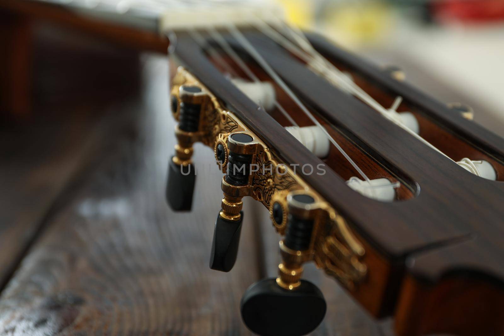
The longest measurement of the gold tuning machine near <183, 147> is around 44mm.
The true width of the headstock slot near <335, 130> is 13mm.
The breadth of the ornate engraved gold tuner plate is about 23mm.
The gold tuning machine near <183, 147> is at a depth of 274mm.
The ornate engraved gold tuner plate has a depth from the camera of 231mm.
